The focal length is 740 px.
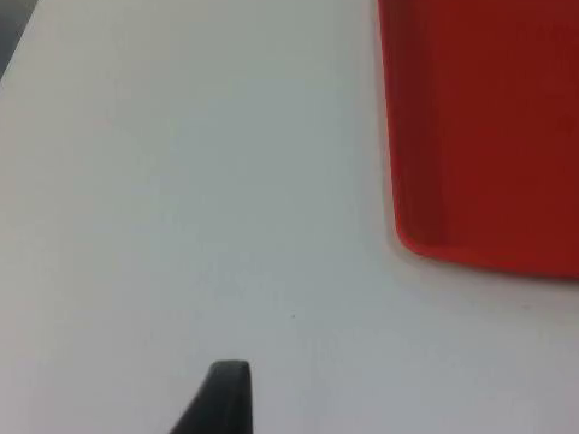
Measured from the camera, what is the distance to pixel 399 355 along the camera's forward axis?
0.43 meters

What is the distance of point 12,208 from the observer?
520mm

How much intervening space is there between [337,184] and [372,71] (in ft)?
0.40

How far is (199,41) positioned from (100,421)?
34.0 centimetres

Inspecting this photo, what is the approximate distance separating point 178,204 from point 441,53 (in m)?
0.25

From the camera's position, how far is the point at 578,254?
0.47m

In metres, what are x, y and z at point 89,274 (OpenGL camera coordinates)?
(-0.131, -0.038, -0.482)

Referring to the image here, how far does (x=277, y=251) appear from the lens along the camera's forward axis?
484 millimetres

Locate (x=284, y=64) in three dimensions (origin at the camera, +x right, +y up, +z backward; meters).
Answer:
(-0.004, 0.125, -0.602)

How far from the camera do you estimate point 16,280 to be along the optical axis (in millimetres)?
482

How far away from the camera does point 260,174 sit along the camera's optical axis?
52.8 centimetres

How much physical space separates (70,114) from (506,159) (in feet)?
1.09

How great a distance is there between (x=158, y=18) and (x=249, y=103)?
14.5 centimetres

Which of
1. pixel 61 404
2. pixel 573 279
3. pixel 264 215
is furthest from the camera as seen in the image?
pixel 264 215

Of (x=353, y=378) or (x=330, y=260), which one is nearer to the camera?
(x=353, y=378)

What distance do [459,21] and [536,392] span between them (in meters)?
0.33

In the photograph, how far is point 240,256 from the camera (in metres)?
0.48

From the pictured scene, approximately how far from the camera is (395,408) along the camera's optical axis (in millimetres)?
414

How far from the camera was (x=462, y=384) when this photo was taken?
1.382 ft

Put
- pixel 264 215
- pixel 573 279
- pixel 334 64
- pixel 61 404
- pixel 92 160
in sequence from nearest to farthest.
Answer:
pixel 61 404 < pixel 573 279 < pixel 264 215 < pixel 92 160 < pixel 334 64

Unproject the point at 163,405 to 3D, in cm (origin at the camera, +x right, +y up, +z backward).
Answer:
(-7.2, -10.8, -42.3)

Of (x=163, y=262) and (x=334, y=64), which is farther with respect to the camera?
(x=334, y=64)

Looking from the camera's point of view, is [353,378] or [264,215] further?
[264,215]
